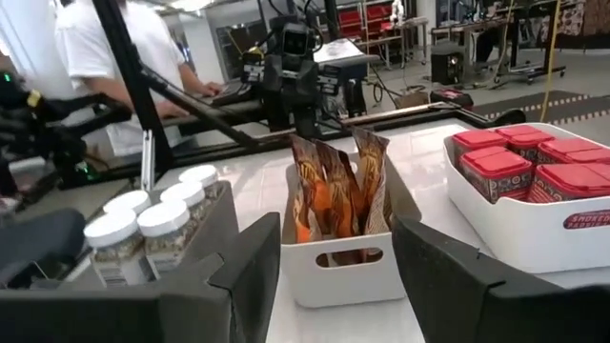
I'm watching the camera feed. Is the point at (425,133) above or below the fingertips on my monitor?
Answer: The point at (425,133) appears above the fingertips in the photo.
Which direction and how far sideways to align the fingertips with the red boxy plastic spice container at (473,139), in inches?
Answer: Maybe 7.6 in to the right.
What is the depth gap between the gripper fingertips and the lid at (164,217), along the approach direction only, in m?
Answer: 0.149 m ahead.
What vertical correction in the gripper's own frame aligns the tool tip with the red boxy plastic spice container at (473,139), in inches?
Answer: Go 1.6 in down.
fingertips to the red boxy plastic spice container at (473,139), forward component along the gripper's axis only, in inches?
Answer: Around 11.0 in forward.
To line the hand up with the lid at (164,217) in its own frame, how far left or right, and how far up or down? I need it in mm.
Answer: Move 142 mm to the left and 79 mm down.
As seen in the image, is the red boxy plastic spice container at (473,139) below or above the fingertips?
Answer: In the image, the red boxy plastic spice container at (473,139) is above the fingertips.
